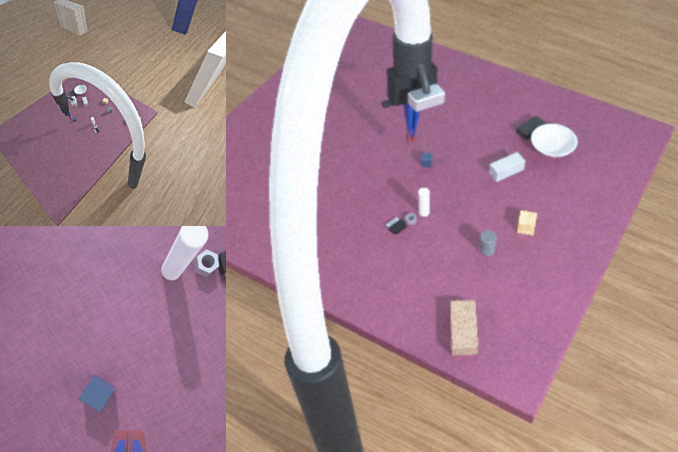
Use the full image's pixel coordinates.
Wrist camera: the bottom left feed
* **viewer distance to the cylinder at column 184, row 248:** 5.4 inches
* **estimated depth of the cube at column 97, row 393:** 6.6 inches
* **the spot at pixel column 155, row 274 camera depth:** 7.7 inches
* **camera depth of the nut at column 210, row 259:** 7.5 inches
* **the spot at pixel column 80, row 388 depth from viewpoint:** 7.5 inches
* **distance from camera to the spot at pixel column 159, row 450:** 7.2 inches
